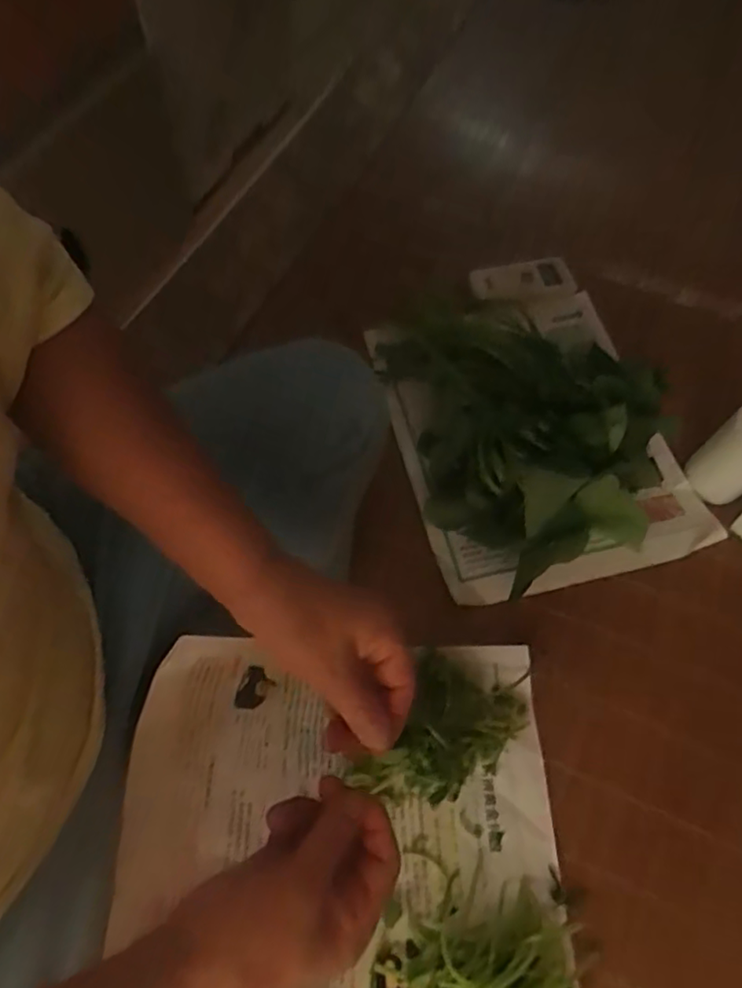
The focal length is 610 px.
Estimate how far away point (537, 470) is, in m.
0.530
